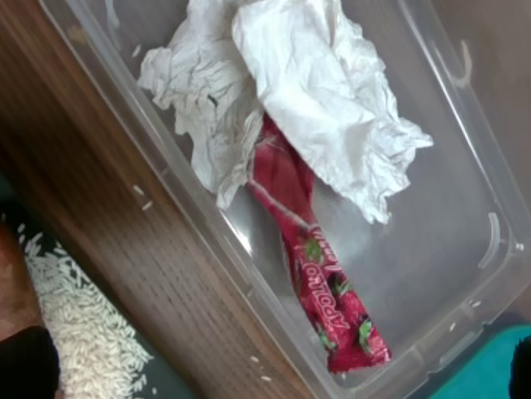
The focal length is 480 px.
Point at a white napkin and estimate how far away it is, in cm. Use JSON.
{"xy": [266, 38], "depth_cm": 21.8}
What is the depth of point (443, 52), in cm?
30.1
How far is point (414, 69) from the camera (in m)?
0.30
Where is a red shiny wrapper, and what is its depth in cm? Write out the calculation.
Location: (282, 176)
Edges: (261, 134), (362, 367)
Size in the image = sqrt((362 - 261)^2 + (367 - 134)^2) = 254 px
Actual size ≈ 12.4 cm
Depth = focal length * actual size / size in the image = 480 * 12.4 / 254 = 23.4 cm
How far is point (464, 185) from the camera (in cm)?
31.9
